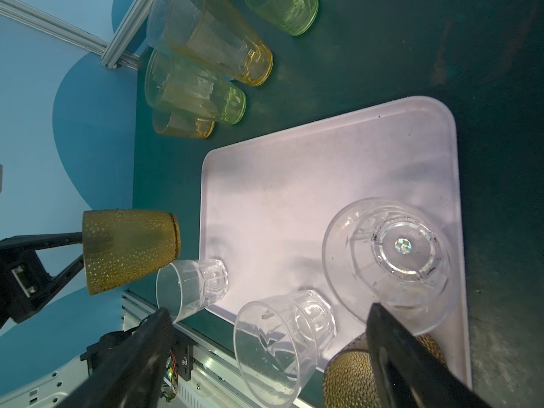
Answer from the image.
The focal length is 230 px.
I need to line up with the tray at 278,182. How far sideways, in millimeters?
Just about 26 millimeters right.
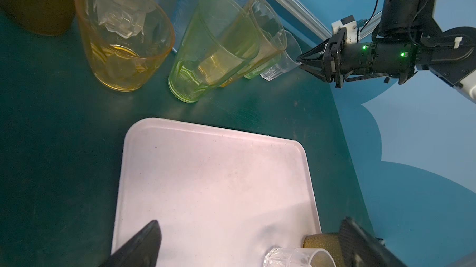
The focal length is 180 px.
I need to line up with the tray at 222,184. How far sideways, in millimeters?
Just about 40 millimeters left.
